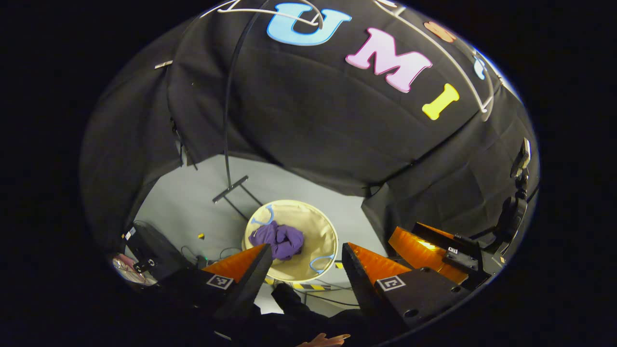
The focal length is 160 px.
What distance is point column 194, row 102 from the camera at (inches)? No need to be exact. around 23 inches
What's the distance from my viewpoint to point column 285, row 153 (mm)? around 981 millimeters
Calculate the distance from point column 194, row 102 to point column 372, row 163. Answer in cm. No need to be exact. around 114 centimeters
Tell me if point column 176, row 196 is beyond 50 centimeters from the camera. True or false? true
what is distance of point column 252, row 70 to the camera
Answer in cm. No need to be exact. around 49 centimeters
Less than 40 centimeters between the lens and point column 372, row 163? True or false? false
